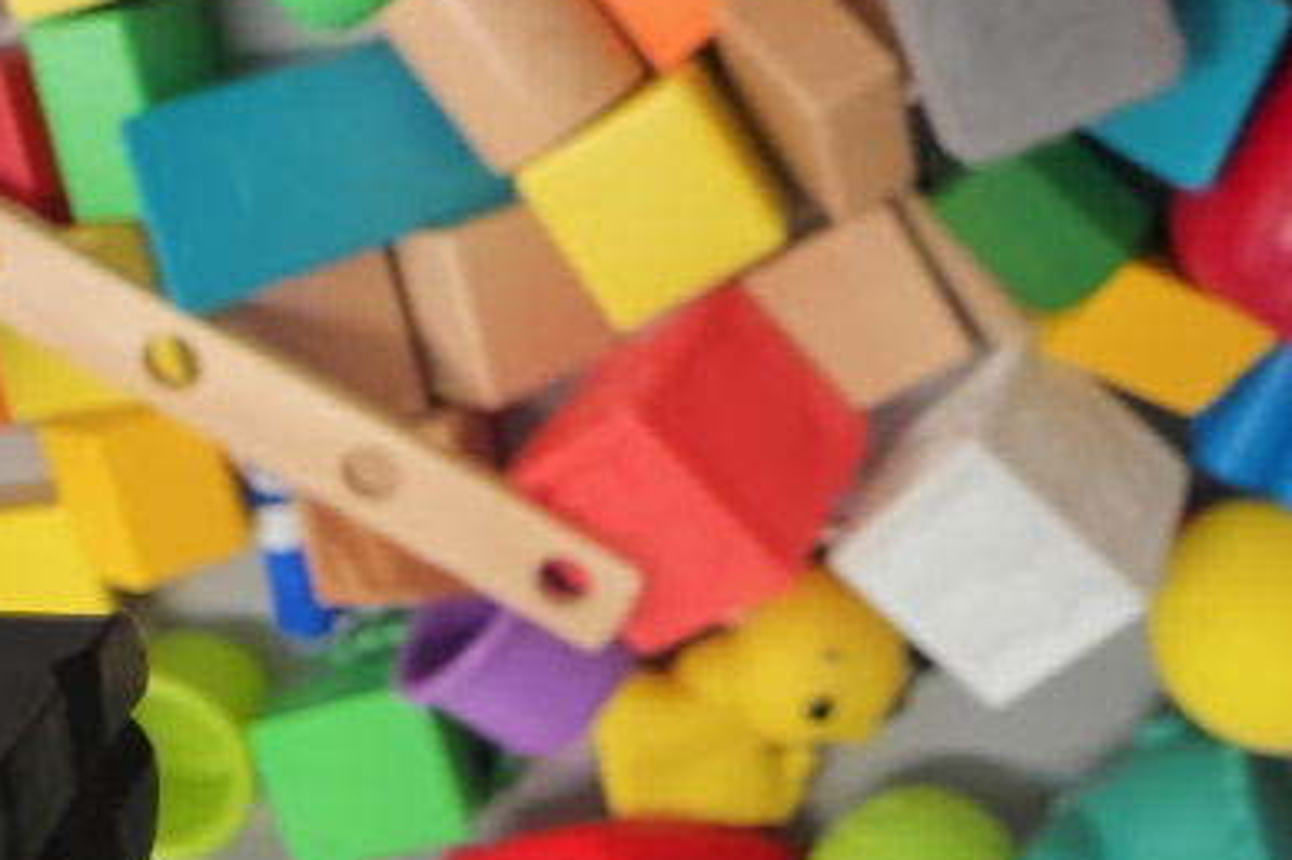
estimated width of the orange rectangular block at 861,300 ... 1.5 in.
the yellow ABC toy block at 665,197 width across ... 1.9 in.
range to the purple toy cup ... 15.6 in.
